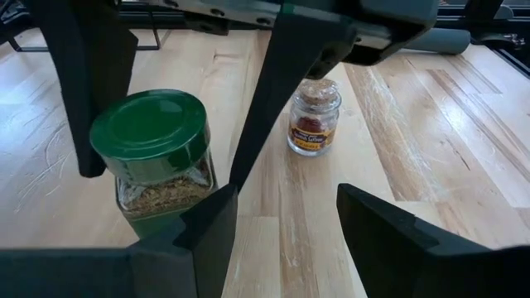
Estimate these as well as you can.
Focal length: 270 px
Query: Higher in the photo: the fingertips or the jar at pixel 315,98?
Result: the jar at pixel 315,98
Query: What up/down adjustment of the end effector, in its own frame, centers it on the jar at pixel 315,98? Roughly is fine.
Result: 2 cm up
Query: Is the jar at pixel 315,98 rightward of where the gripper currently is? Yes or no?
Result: yes
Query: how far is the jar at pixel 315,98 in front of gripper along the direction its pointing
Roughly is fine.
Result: 11 cm
